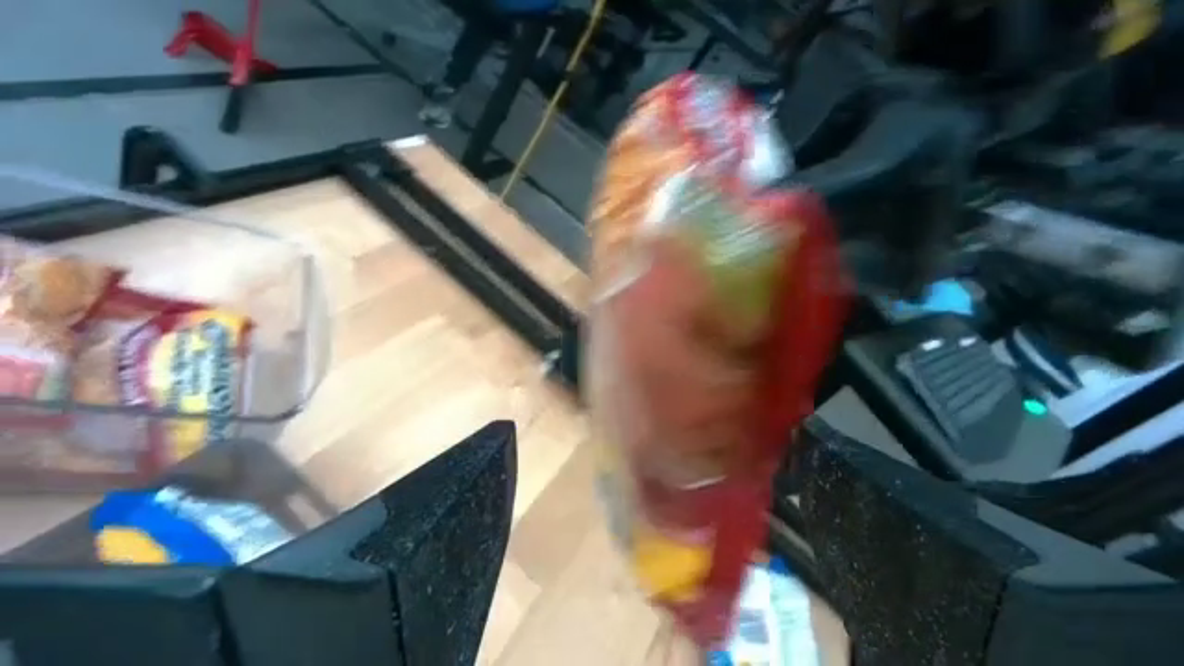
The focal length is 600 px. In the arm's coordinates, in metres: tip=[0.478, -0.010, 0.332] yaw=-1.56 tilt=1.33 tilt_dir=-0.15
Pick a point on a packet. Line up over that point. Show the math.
Packet: pixel (713, 315)
Where the gripper would land: below the image
Offset right in the image ≈ -0.002 m
Offset up in the image ≈ 0.013 m
Image right, in the arm's axes = (cos(yaw), sin(yaw)) = (cos(-1.56), sin(-1.56)) = (0.011, -1.000)
Image up, in the arm's axes = (-sin(yaw), cos(yaw)) = (1.000, 0.011)
Move = offset right × image right + offset up × image up = -0.002 × (0.011, -1.000) + 0.013 × (1.000, 0.011) = (0.013, 0.002) m
Target = tip + move = (0.478, -0.010) + (0.013, 0.002) = (0.491, -0.008) m
Distance to move = √(0.013² + 0.002²) = 0.013 m
Lined up already (within 0.02 m)? 0.013 < 0.02, so yes
